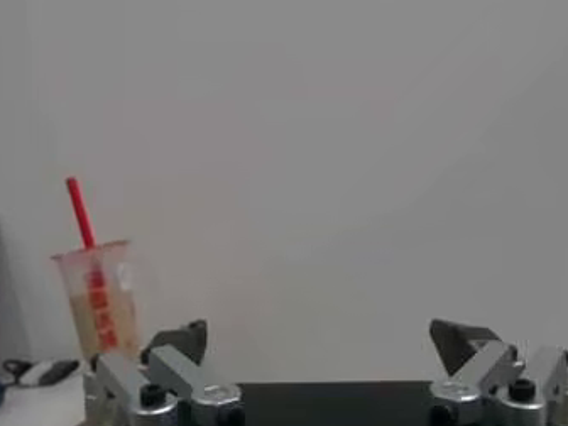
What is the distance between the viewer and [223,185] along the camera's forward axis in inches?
30.25

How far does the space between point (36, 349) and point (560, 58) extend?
32.55 inches

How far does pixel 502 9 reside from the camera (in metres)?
0.679

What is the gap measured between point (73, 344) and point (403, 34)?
2.095ft

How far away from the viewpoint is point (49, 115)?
83.2 cm

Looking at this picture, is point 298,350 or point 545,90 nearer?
point 545,90

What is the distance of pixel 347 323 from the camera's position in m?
0.731

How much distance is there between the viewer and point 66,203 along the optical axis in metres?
0.828

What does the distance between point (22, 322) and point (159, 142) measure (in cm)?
34.9

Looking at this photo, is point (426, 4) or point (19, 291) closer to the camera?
point (426, 4)

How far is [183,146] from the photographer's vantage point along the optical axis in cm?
78.2

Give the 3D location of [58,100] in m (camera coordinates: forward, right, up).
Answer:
(0.828, -0.337, 0.168)

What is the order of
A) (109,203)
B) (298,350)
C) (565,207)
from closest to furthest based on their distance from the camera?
(565,207) < (298,350) < (109,203)

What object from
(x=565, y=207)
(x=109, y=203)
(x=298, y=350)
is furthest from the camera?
(x=109, y=203)

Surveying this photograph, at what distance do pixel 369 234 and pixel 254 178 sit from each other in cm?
17.1

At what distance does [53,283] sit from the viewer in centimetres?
83.6

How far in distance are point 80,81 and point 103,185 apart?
0.157 meters

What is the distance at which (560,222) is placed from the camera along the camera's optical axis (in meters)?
0.668

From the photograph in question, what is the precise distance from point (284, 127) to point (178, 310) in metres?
0.294

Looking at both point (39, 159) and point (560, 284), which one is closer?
point (560, 284)

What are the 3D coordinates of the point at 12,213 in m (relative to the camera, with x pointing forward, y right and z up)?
(0.850, -0.414, -0.001)

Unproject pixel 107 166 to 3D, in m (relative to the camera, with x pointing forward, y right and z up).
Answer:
(0.811, -0.257, 0.068)

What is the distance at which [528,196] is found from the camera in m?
0.676
